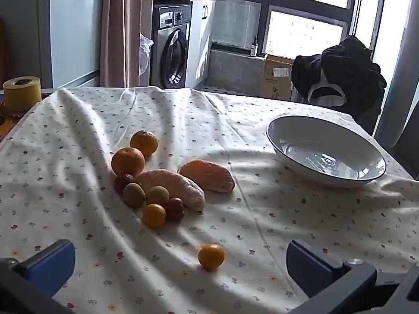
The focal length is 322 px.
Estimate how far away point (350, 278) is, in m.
0.078
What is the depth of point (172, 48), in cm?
198.9
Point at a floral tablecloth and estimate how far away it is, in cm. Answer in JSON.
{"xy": [272, 222], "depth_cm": 36.7}
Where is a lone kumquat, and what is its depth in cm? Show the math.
Location: (212, 255)
Edges: (211, 243), (211, 271)
Span in the image = 271 - 243 = 28 px
Physical span ≈ 2.7 cm
Depth = focal length × physical span / span in the image = 322 × 2.7 / 28 = 31.1 cm
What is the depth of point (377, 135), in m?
1.374
